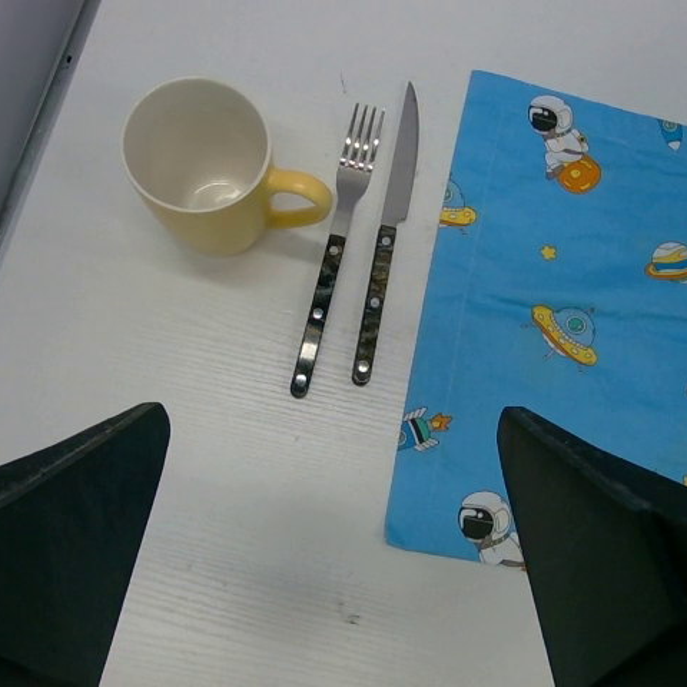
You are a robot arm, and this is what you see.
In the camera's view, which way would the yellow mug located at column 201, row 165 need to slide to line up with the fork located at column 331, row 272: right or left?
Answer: right
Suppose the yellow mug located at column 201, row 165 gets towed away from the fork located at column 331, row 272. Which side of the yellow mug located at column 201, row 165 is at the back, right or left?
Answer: right
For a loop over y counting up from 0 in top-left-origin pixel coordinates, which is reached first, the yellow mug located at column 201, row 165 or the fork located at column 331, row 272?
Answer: the yellow mug
